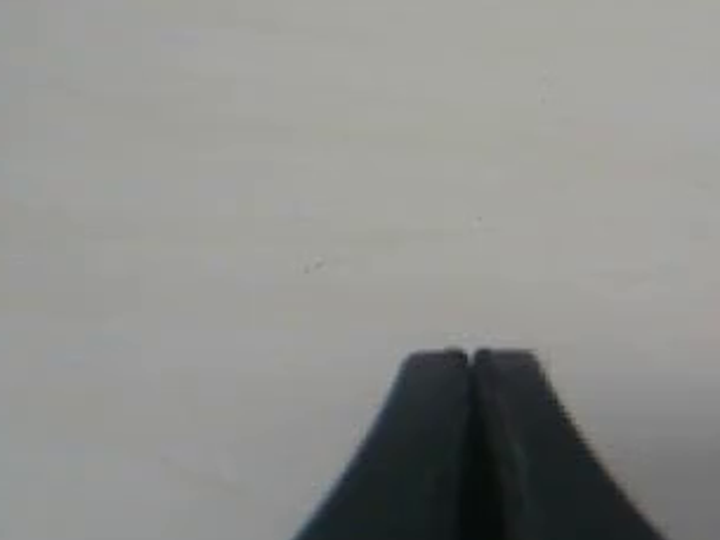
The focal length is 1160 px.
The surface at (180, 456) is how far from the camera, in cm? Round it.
32 cm.
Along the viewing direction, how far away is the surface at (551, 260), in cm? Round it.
39 cm.
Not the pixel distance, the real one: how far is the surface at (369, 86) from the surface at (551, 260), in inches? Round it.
4 in.
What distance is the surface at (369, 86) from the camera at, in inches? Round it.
18 in.
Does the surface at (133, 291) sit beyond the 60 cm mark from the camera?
No.
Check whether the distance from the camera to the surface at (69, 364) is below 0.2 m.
No.
